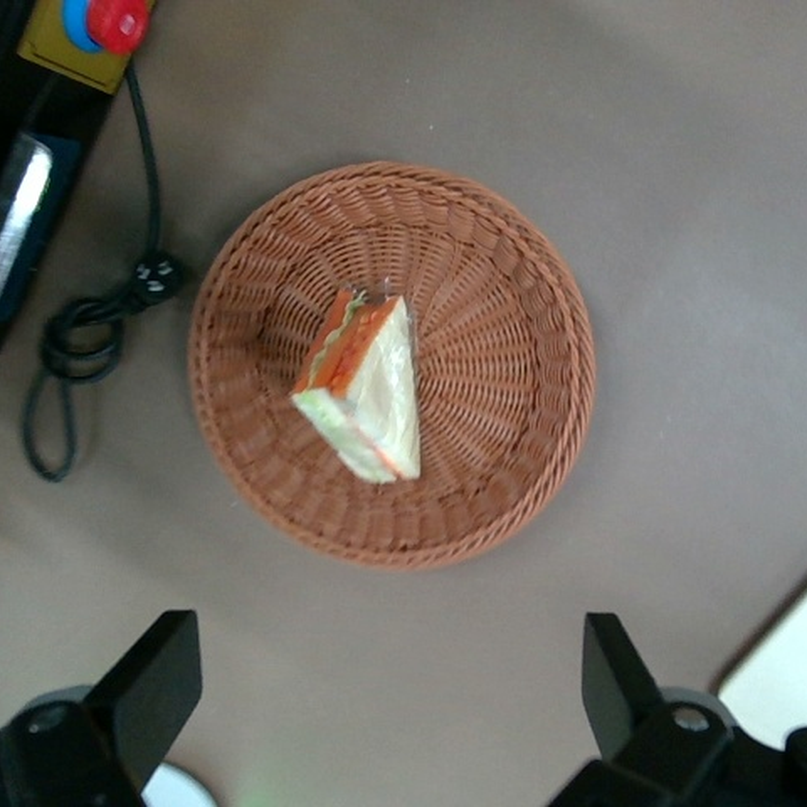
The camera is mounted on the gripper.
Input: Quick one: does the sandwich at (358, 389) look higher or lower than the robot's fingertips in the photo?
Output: higher
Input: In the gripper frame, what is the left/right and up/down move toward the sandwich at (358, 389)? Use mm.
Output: 38 millimeters left, then 27 millimeters up
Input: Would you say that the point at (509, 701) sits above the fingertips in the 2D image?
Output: no
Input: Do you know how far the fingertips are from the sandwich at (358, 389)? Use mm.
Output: ~244 millimeters
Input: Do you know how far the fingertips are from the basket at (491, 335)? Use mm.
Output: ~347 millimeters
